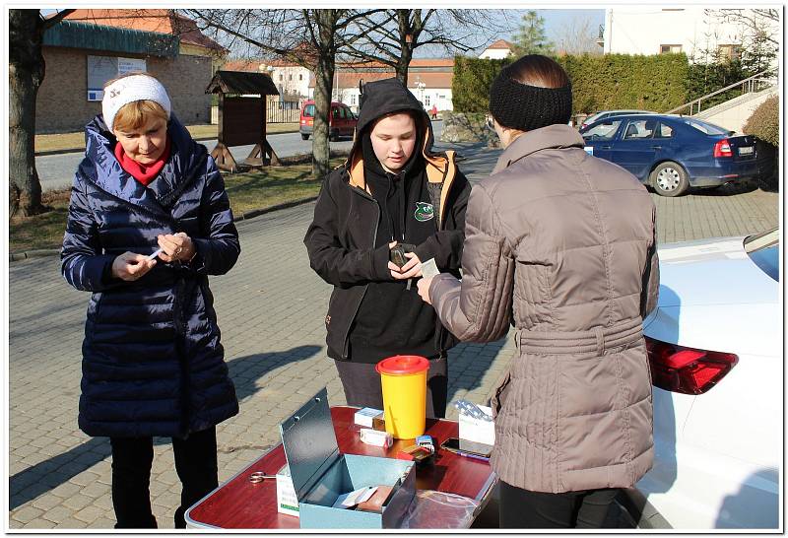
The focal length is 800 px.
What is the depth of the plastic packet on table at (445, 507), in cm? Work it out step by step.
Endpoints: (410, 509), (477, 509)
Real size: about 19.8 cm
Size in pixels = 477 - 410 = 67 px
Distance = focal length * real size / size in pixels = 800 * 19.8 / 67 = 236.4 cm
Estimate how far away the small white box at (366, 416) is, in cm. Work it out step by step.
Endpoints: (353, 416), (383, 419)
Real size: about 10.8 cm
Size in pixels = sqrt((383 - 353)^2 + (419 - 416)^2) = 30 px
Distance = focal length * real size / size in pixels = 800 * 10.8 / 30 = 288.0 cm
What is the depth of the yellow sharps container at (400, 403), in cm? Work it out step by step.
Endpoints: (403, 355), (403, 440)
Real size: about 30.0 cm
Size in pixels = 440 - 355 = 85 px
Distance = focal length * real size / size in pixels = 800 * 30.0 / 85 = 282.4 cm
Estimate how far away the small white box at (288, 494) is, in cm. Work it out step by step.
Endpoints: (284, 465), (290, 515)
Real size: about 14.9 cm
Size in pixels = sqrt((290 - 284)^2 + (515 - 465)^2) = 50 px
Distance = focal length * real size / size in pixels = 800 * 14.9 / 50 = 238.4 cm
